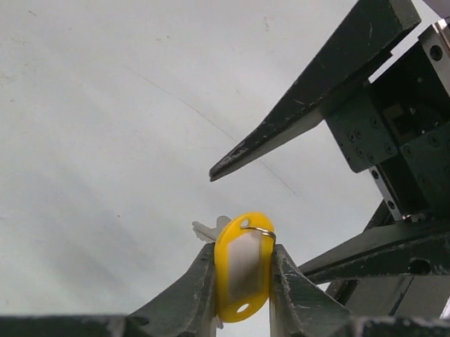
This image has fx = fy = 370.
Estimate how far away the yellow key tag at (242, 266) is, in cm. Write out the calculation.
Real size: about 3.8 cm
Edges: (236, 322), (248, 213)
Size in pixels = sqrt((248 - 236)^2 + (322 - 213)^2) = 110 px
Depth = focal length * real size / size in pixels = 370 * 3.8 / 110 = 12.8 cm
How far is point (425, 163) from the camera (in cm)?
16.0
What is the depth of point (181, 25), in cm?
46.6
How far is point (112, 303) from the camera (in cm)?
36.8
